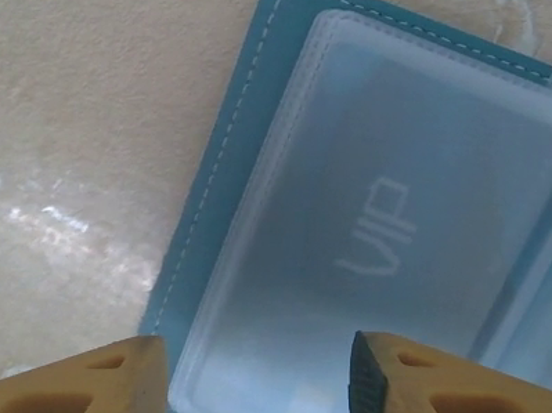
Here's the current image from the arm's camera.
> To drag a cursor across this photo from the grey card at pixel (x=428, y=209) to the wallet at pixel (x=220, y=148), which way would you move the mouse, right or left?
left
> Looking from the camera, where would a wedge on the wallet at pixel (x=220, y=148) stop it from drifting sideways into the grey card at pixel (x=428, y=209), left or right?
right
